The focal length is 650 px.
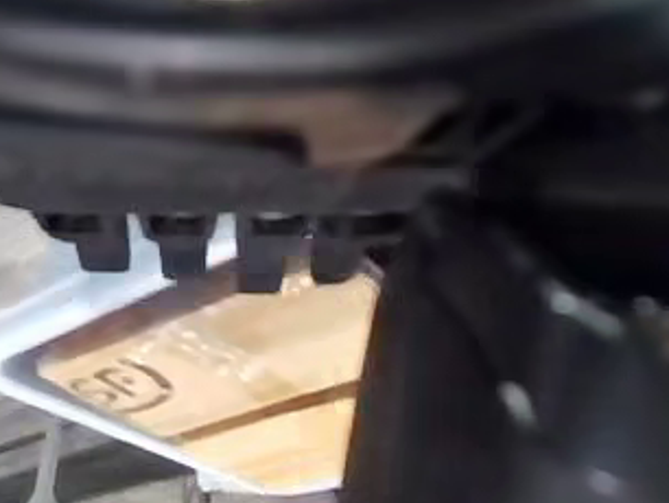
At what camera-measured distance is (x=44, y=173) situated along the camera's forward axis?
0.07 metres

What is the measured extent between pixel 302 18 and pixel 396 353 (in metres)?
0.03

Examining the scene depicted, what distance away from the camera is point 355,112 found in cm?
5.7

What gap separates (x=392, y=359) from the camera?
61 mm

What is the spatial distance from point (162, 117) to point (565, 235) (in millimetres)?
33

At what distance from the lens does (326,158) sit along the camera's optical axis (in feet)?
0.20

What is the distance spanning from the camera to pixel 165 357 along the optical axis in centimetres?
39.8

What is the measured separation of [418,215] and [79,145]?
0.03 metres

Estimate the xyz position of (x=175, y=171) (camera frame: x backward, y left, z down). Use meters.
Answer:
(-0.066, 0.016, -0.008)

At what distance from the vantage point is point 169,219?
97mm

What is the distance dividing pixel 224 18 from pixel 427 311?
29 millimetres

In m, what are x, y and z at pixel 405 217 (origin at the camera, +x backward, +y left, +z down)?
(-0.071, -0.007, -0.003)

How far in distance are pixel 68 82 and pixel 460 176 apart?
0.115 feet

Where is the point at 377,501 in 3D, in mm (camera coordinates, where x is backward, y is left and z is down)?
(-60, -4, 23)

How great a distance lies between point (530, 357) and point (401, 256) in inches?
0.74

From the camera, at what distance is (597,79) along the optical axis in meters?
0.06

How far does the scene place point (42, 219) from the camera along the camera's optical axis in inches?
3.80

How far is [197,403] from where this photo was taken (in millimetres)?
438
